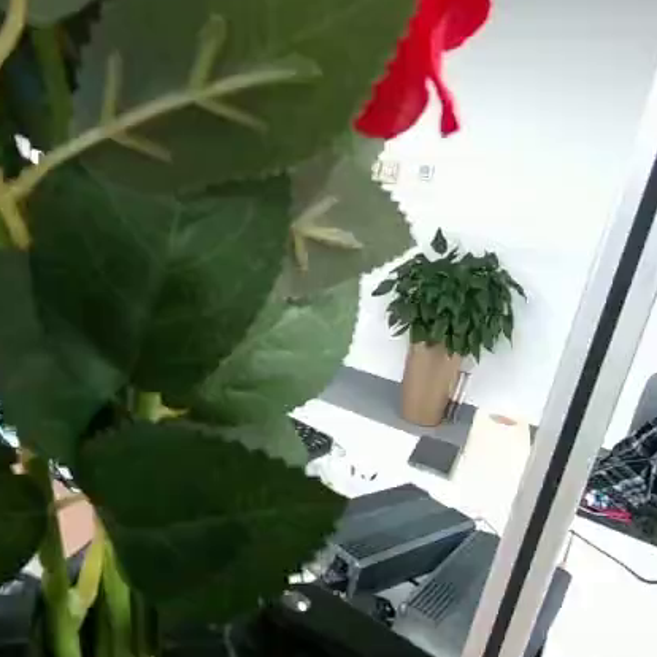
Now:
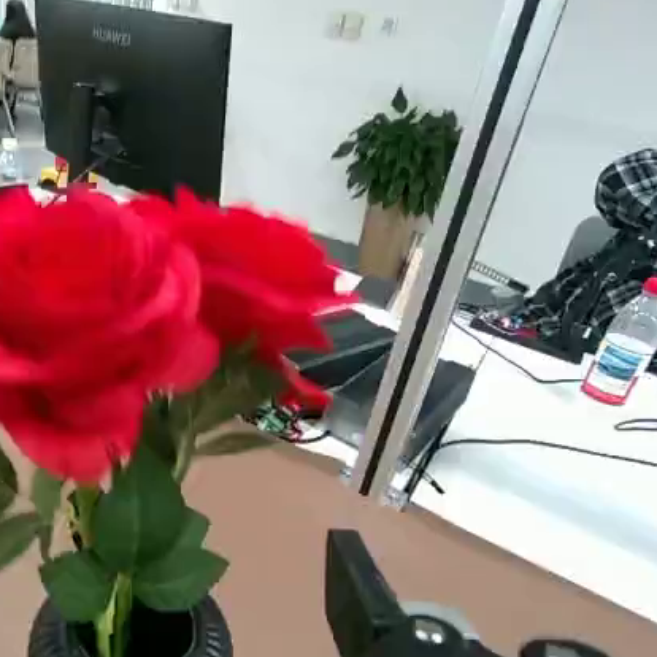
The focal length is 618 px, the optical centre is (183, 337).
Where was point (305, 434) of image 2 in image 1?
hidden
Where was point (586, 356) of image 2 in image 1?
out of view
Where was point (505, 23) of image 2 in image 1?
[618, 216]
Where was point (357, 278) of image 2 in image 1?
[412, 437]
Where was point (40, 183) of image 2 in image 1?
hidden
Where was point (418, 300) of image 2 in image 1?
[519, 524]
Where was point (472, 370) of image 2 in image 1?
[565, 572]
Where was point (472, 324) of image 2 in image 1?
hidden
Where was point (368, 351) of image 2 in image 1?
[439, 543]
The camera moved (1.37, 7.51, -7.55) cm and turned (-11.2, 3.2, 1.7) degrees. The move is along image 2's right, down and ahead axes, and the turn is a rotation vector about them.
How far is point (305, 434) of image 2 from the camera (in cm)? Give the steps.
Same point in image 1: hidden, so can't triangulate
Depth ≈ 80.0 cm
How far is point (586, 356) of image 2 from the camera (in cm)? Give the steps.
Same point in image 1: out of view, so can't triangulate
Depth ≈ 113.5 cm
